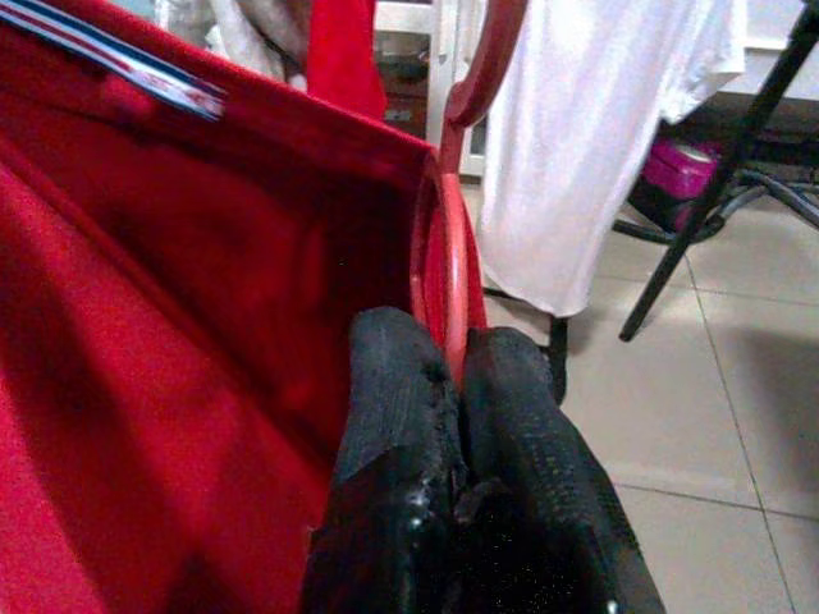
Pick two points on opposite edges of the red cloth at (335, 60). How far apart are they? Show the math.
Real size ≈ 8.2 cm
Opposite edges: (307, 60), (373, 60)
Size in pixels = 373 − 307 = 66 px
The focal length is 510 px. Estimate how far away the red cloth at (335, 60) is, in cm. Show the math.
Depth = focal length × real size ÷ size in pixels = 510 × 8.2 ÷ 66 = 63.4 cm
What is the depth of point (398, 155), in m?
0.142
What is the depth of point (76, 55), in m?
0.123
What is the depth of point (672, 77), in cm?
61.6
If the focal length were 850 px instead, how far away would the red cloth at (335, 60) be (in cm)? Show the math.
Depth = focal length × real size ÷ size in pixels = 850 × 8.2 ÷ 66 = 105.6 cm
